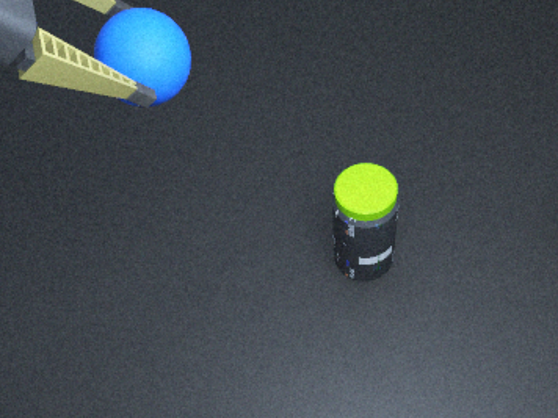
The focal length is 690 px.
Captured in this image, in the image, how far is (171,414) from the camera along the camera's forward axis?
654 millimetres

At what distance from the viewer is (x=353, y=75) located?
88.4 centimetres

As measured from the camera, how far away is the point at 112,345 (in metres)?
0.70

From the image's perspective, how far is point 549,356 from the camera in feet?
2.15
